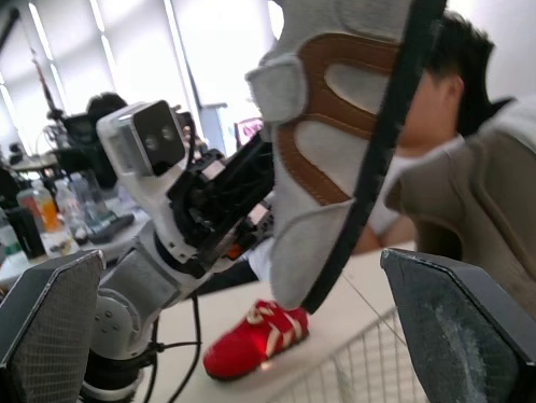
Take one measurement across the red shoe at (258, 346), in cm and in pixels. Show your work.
Physical size ≈ 6.1 cm
Edge pixels: (243, 321), (267, 360)
Size in pixels = √((267 − 243)² + (360 − 321)²) = 46 px
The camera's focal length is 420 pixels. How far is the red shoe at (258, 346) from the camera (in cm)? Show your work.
Distance = focal length × physical size / size in pixels = 420 × 6.1 / 46 = 55.7 cm
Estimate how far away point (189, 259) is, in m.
0.30
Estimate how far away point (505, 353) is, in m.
0.06
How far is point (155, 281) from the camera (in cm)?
32.4
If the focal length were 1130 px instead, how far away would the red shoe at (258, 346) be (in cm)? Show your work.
Distance = focal length × physical size / size in pixels = 1130 × 6.1 / 46 = 149.8 cm
